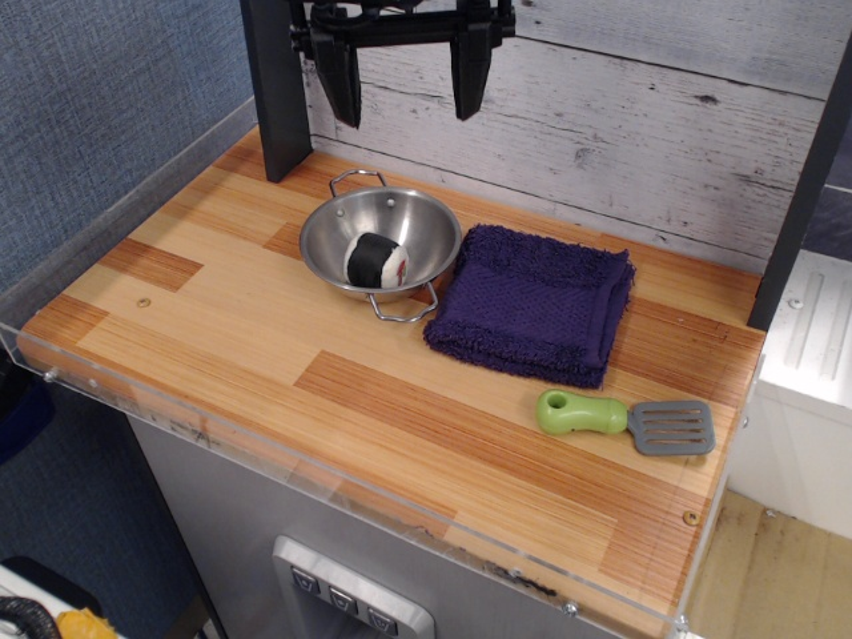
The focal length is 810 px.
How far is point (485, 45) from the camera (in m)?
0.359
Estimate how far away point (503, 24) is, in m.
0.362
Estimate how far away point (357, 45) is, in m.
0.368
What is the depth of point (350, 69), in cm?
37.9
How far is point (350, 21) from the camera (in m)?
0.364
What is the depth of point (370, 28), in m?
0.361
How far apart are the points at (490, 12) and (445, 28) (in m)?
0.022
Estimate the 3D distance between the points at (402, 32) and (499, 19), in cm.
4.4
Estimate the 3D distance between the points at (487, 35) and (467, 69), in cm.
1.9
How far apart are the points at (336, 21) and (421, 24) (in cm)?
3.9
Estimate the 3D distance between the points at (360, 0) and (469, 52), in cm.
5.3
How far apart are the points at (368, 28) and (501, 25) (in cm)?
6.0
